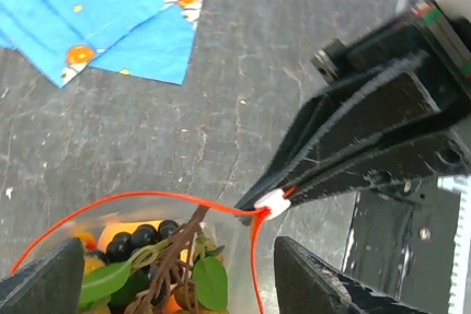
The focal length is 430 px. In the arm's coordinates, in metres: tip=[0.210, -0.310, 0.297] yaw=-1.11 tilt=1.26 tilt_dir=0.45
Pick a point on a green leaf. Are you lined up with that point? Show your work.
Green leaf: at (209, 270)
Spot straight below the gripper: (172, 288)
Error right in the picture ≈ 0.022 m
Error up in the picture ≈ 0.010 m
Picture right, in the arm's axes = (cos(yaw), sin(yaw)) = (cos(-1.11), sin(-1.11)) = (0.445, -0.896)
Picture up, in the arm's axes = (-sin(yaw), cos(yaw)) = (0.896, 0.445)
Move = error right * picture right + error up * picture up = 0.022 * (0.445, -0.896) + 0.010 * (0.896, 0.445) = (0.019, -0.015) m
New position = tip + move = (0.210, -0.310) + (0.019, -0.015) = (0.229, -0.325) m
Length of the move = sqrt(0.019^2 + (-0.015)^2) = 0.024 m
Lined up (within 0.02 m)? 0.024 >= 0.02, so no
